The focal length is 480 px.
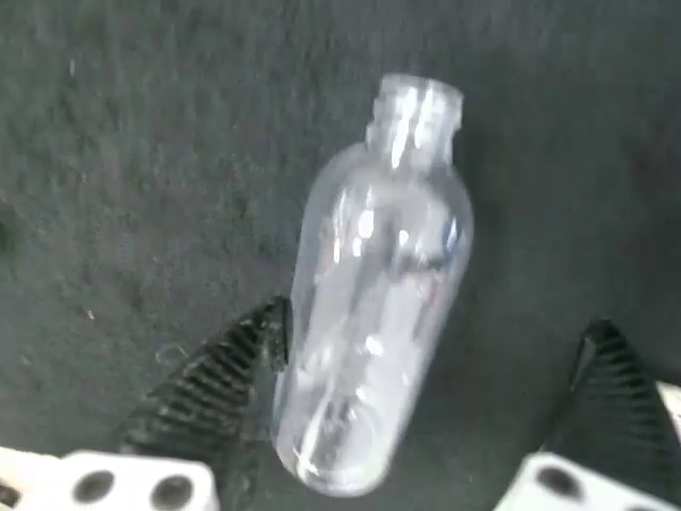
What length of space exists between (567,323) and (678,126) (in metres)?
0.062

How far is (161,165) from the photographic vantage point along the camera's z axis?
13.8 cm

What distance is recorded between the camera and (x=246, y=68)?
123 millimetres

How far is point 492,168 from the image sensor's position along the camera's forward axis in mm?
129

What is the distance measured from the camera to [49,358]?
0.179m

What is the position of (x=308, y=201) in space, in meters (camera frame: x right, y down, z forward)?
(-0.007, -0.014, 0.138)

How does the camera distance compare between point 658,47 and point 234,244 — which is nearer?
point 658,47

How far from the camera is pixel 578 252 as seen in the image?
137 millimetres

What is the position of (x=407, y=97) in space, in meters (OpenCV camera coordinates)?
(0.017, -0.036, 0.114)

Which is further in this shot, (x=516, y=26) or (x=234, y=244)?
(x=234, y=244)

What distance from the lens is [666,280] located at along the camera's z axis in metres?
0.139

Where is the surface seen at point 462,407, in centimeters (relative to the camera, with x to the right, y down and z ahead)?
(4.5, 5.6, 17.1)

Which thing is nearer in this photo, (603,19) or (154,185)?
(603,19)

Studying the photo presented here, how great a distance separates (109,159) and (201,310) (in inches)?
2.18

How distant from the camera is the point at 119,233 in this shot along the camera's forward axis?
0.151 metres

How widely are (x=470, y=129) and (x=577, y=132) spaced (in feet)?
0.085

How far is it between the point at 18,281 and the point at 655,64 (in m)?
0.196

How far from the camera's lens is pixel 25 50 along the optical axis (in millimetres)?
126

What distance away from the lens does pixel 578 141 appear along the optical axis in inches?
4.82

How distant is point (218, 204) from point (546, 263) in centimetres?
9.7

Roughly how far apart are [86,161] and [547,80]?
0.412 ft
